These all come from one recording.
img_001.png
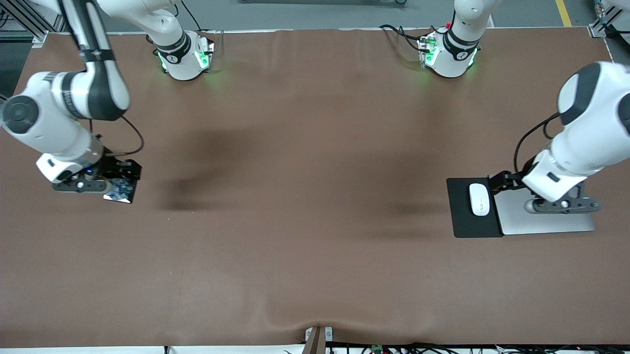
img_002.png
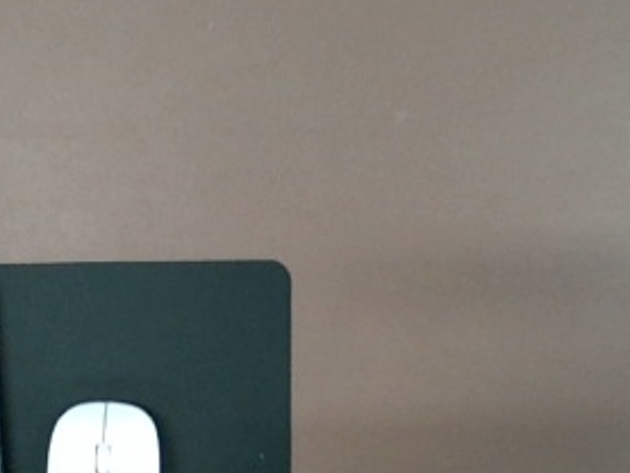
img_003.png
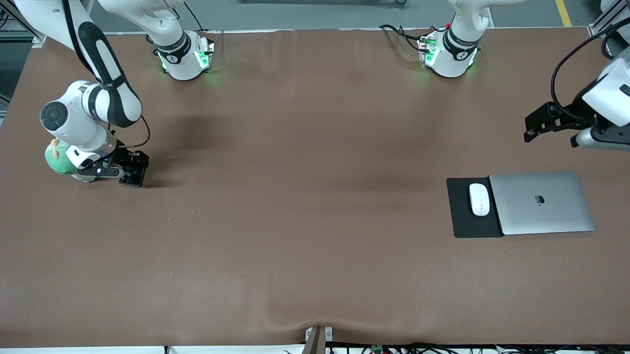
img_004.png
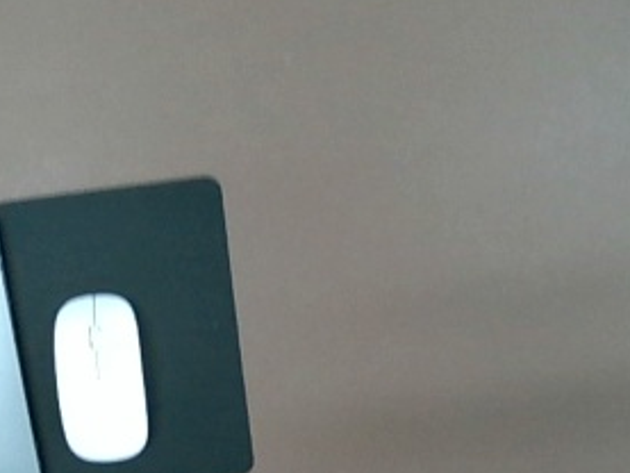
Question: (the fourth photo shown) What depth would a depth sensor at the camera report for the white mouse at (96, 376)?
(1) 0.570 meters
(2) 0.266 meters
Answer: (1) 0.570 meters

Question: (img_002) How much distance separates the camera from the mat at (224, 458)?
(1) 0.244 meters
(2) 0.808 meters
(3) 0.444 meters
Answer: (3) 0.444 meters

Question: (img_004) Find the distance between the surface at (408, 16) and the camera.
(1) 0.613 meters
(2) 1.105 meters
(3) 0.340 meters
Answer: (1) 0.613 meters

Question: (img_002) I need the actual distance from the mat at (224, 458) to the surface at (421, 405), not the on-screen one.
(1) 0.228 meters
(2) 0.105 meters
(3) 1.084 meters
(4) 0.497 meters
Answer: (2) 0.105 meters

